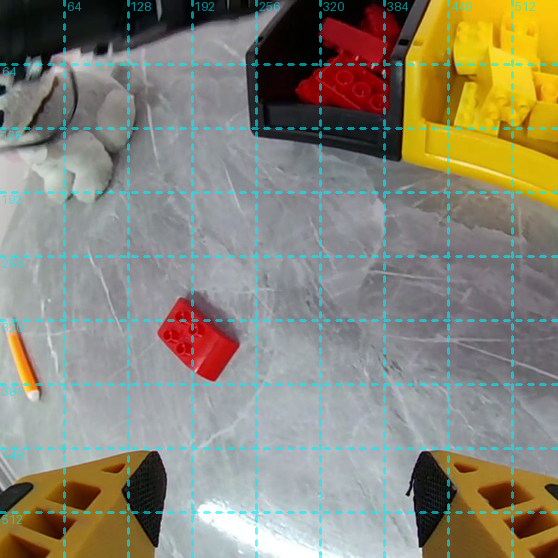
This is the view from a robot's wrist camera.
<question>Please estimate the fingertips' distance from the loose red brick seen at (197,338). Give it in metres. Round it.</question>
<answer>Distance is 0.18 m.</answer>
